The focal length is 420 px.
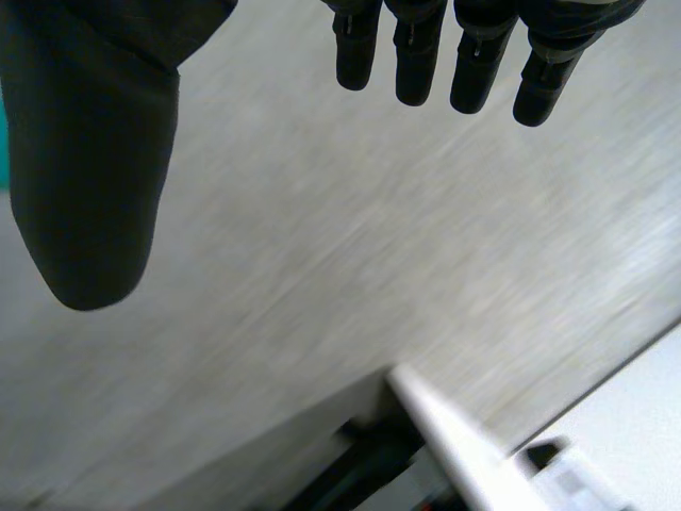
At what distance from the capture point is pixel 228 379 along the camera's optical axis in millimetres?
972

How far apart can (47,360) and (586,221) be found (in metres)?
1.308

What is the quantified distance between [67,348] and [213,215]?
0.378m

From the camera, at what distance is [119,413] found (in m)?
0.907

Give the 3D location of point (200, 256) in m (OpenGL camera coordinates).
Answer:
(-0.253, -0.007, -0.779)

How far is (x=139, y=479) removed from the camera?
1045 millimetres

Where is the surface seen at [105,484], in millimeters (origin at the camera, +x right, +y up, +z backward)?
(-561, -565, -1008)

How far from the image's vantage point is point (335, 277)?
3.037 ft

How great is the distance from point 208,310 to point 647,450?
5.536ft

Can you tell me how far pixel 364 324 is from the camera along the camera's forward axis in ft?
3.414

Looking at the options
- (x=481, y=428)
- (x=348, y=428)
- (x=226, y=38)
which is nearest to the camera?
(x=226, y=38)

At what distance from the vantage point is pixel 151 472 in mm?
1048

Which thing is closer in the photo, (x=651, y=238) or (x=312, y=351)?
(x=312, y=351)

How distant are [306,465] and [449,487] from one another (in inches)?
20.03

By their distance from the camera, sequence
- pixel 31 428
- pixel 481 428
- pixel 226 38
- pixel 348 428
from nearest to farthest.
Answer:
pixel 226 38 → pixel 31 428 → pixel 348 428 → pixel 481 428

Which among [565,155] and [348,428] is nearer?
[565,155]

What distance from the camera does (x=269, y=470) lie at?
1.235 metres

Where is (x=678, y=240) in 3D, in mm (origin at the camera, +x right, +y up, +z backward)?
(1127, 40, -1370)

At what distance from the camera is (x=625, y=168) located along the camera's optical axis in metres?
1.074

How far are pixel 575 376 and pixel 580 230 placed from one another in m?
0.821

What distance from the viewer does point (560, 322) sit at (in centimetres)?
138.7

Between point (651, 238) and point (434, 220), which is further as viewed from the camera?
point (651, 238)

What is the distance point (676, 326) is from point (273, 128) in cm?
190.4
